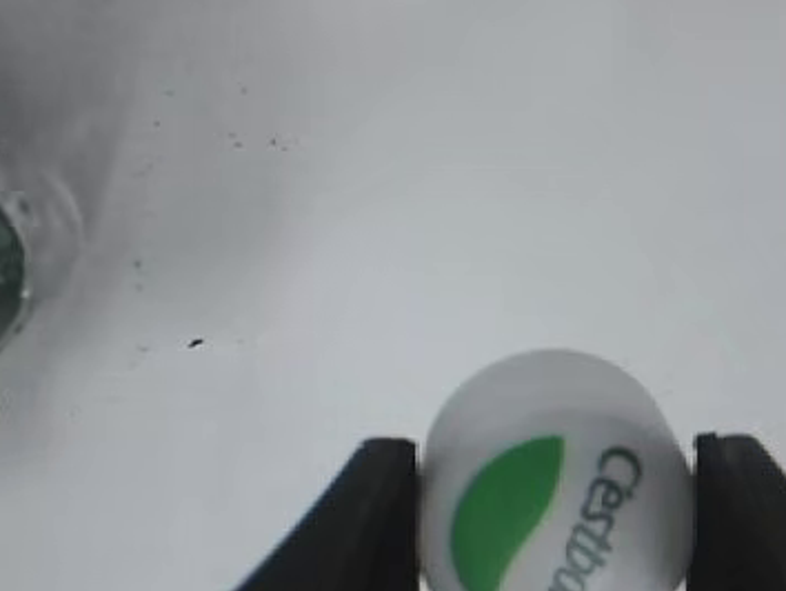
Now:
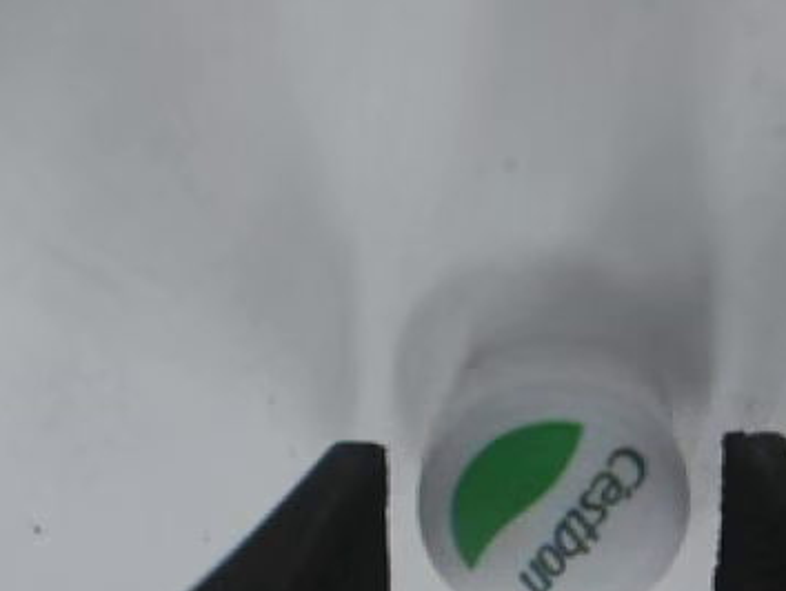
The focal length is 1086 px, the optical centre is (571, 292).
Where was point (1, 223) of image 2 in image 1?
[524, 182]
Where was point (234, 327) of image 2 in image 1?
[609, 227]
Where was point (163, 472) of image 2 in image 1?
[571, 292]
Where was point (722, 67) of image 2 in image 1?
out of view
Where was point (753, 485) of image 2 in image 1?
on the gripper
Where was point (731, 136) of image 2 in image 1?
out of view
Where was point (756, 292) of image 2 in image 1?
out of view
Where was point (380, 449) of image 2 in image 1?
on the gripper
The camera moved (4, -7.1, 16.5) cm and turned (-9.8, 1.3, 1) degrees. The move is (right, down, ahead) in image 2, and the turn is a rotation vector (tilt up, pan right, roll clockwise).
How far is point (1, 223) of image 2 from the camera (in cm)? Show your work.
Match in image 1: (524, 182)
Lens distortion: small
Without the rotation = (524, 182) rotated by (9.8, -1.3, -1) degrees = (494, -10)
Parallax in x = 494 − 1 = 493 px
Pixels from centre = 494 − 571 = -77 px
Depth = (focal length × move right − pixels from centre × move ahead) / parallax = (1086 × 4 − (-77) × 16.5) / 493 = (4344 − (-1270.5)) / 493 = 5614.5 / 493 = 11.4 cm
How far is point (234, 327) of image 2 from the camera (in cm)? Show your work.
Match in image 1: (609, 227)
Lens distortion: small
Without the rotation = (609, 227) rotated by (9.8, -1.3, -1) degrees = (582, 36)
Parallax in x = 582 − 234 = 348 px
Pixels from centre = 582 − 571 = 11 px
Depth = (focal length × move right − pixels from centre × move ahead) / parallax = (1086 × 4 − 11 × 16.5) / 348 = (4344 − 181.5) / 348 = 4162.5 / 348 = 12.0 cm
